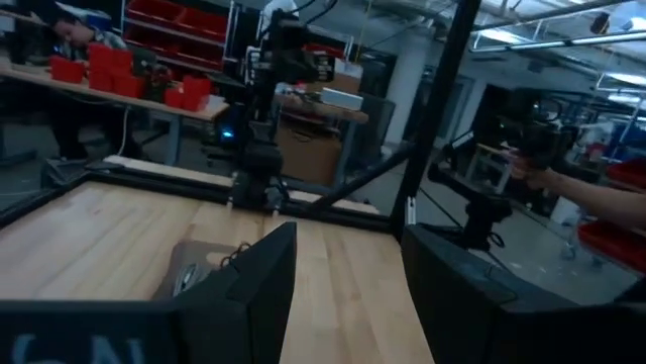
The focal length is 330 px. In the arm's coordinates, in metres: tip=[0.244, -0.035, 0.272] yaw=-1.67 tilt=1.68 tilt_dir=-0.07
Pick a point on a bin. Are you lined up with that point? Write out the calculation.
Bin: at (197, 268)
Where the gripper would land if lowered vertically: below the picture
Gap right in the picture ≈ -0.135 m
Gap up in the picture ≈ 0.287 m
Picture right, in the arm's axes = (cos(yaw), sin(yaw)) = (cos(-1.67), sin(-1.67)) = (-0.099, -0.995)
Picture up, in the arm's axes = (-sin(yaw), cos(yaw)) = (0.995, -0.099)
Move = gap right · picture right + gap up · picture up = -0.135 · (-0.099, -0.995) + 0.287 · (0.995, -0.099) = (0.299, 0.106) m
Goal = tip + move = (0.244, -0.035) + (0.299, 0.106) = (0.543, 0.071) m
Distance to move = √(0.299² + 0.106²) = 0.317 m
Lined up (within 0.02 m)? 0.317 ≥ 0.02, so no
